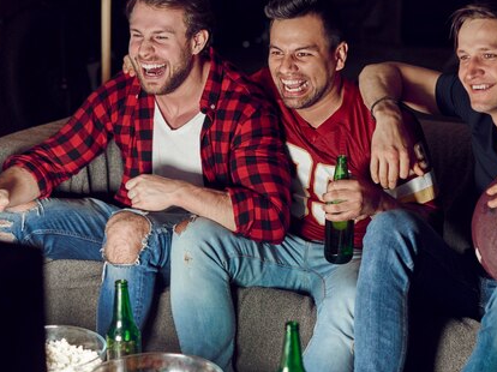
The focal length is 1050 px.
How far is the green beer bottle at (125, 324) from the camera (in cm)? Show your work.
Edges: (120, 279), (124, 356)
True span ≈ 14.5 cm
Span in the image = √((124 - 120)² + (356 - 279)²) = 77 px
Distance from the camera = focal length · true span / span in the image = 1050 · 14.5 / 77 = 197.7 cm
